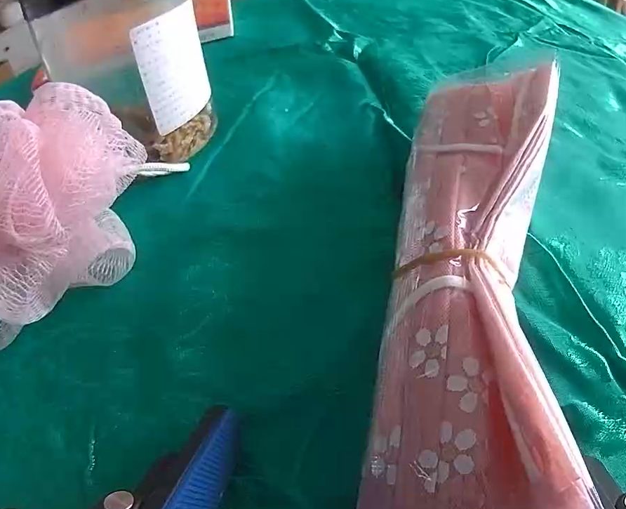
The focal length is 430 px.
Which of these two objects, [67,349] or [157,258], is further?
[157,258]

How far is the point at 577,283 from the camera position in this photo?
5.31 inches

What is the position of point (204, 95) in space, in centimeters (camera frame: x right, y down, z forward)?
(-6.0, -8.5, 21.8)

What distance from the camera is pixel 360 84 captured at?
25.2cm

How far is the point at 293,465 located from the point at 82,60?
18.5 centimetres

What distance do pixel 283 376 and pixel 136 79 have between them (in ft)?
0.484

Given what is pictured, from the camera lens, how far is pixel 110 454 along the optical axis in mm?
115

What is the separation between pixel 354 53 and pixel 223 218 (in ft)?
0.598

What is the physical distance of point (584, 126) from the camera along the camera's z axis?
0.691 ft

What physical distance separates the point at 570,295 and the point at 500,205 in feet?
0.160

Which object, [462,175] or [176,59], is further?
[176,59]

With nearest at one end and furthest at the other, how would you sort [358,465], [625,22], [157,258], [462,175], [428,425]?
1. [428,425]
2. [358,465]
3. [462,175]
4. [157,258]
5. [625,22]

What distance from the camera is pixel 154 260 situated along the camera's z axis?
0.169 metres

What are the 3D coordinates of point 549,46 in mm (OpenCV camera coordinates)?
(194, -186, 302)

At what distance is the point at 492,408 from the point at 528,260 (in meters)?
0.082

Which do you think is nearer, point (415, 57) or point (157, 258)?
point (157, 258)

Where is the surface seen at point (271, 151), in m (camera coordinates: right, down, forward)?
(-0.021, -0.051, 0.210)

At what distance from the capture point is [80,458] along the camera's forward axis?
11.5 cm

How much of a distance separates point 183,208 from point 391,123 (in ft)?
0.361

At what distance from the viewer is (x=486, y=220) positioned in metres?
0.112

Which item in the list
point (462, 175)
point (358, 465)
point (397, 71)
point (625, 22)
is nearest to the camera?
point (358, 465)

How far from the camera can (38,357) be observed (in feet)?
0.472

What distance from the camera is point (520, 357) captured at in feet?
0.266
